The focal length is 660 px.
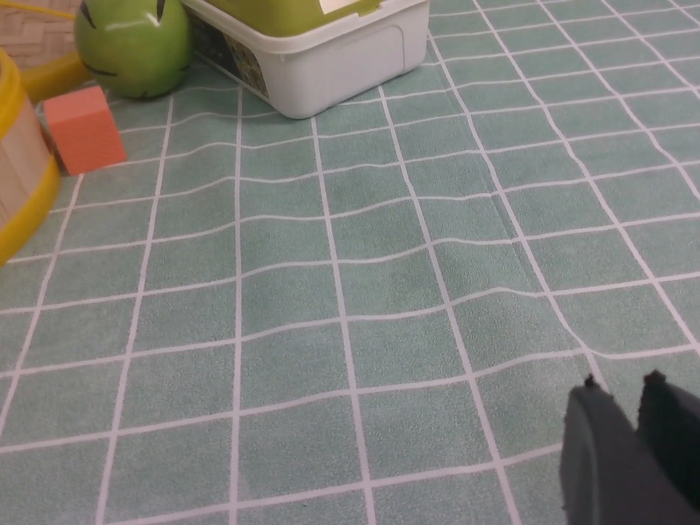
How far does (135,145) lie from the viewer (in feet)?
1.405

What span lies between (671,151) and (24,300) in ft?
1.155

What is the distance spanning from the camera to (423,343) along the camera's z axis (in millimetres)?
284

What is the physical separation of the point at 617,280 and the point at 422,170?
12.7 centimetres

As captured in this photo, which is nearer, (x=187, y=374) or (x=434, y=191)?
(x=187, y=374)

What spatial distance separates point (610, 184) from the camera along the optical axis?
1.161 ft

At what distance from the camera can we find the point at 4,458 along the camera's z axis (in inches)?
10.32

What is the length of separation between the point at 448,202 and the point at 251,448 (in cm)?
17.0

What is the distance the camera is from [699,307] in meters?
0.286

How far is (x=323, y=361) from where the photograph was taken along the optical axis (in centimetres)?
28.2

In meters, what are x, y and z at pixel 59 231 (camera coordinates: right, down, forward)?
(-0.160, -0.017, 0.369)

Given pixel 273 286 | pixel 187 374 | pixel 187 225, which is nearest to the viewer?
pixel 187 374

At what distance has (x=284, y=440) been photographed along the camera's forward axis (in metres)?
0.255

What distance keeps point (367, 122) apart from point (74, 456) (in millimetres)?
261

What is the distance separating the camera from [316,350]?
0.286m

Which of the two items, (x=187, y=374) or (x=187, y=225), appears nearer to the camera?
(x=187, y=374)

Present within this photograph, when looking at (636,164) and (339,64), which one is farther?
(339,64)

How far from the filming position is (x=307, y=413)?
0.863 feet

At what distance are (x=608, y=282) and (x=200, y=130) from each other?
269mm

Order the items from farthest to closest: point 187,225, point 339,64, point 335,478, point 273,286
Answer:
point 339,64
point 187,225
point 273,286
point 335,478

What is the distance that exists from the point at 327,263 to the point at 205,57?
24.2cm

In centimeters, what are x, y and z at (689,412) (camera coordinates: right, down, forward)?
(5.0, 2.2, 9.6)

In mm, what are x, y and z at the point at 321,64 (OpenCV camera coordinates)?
(-18, -122, 410)
